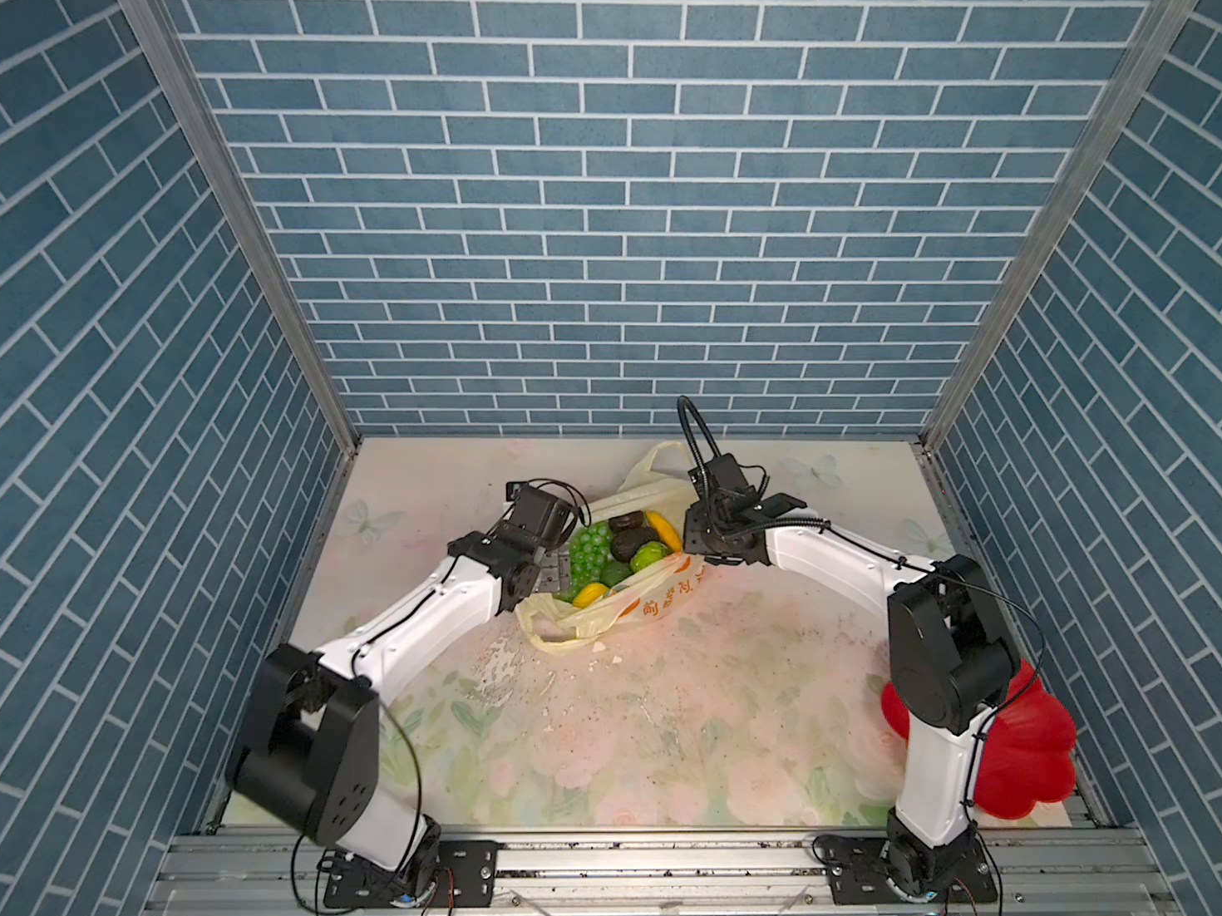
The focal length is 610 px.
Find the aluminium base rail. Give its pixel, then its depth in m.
(603, 901), 0.745 m
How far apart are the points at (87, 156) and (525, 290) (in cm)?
55.0
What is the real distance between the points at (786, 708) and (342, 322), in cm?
96.0
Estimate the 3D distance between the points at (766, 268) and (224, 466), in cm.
87.2
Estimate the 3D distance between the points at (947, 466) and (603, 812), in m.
0.948
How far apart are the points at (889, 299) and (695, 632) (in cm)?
64.7
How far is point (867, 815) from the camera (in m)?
0.800
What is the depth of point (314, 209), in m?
0.913
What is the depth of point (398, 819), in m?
0.603
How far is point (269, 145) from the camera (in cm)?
84.4
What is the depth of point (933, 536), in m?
1.094
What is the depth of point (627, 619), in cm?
89.5
